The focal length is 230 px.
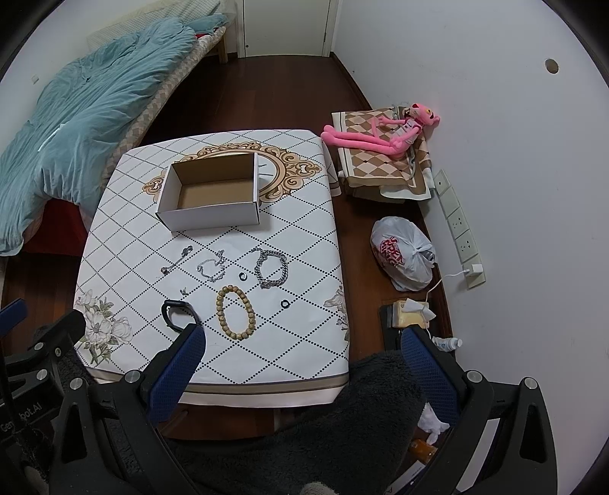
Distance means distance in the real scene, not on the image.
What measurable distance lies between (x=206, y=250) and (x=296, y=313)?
193mm

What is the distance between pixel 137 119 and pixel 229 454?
0.964m

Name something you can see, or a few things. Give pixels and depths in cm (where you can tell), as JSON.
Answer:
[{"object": "black band", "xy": [179, 316]}, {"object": "tissue box", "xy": [411, 314], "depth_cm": 73.0}, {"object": "pink plush toy", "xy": [397, 145], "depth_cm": 70.9}, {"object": "wall power strip", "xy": [461, 225], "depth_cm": 66.7}, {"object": "wooden bead bracelet", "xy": [236, 313]}, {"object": "empty white cardboard box", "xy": [213, 219], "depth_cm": 38.6}]

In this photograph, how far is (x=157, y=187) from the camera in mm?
442

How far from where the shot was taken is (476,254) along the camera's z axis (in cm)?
60.2

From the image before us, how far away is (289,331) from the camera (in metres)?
0.353

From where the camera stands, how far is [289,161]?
0.489 metres

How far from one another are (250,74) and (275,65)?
0.310 m

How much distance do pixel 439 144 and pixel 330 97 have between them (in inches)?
40.42

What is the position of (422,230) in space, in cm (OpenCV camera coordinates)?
(51.0, -12.0, 90.5)

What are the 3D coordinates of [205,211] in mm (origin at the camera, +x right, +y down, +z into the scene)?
(-160, -77, 359)

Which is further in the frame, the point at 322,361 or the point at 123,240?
the point at 123,240

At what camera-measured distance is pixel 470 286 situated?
0.634 metres

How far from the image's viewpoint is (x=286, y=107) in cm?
127.7

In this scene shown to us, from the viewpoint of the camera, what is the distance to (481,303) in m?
0.578

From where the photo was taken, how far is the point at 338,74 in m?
1.579

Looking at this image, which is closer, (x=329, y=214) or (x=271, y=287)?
(x=271, y=287)
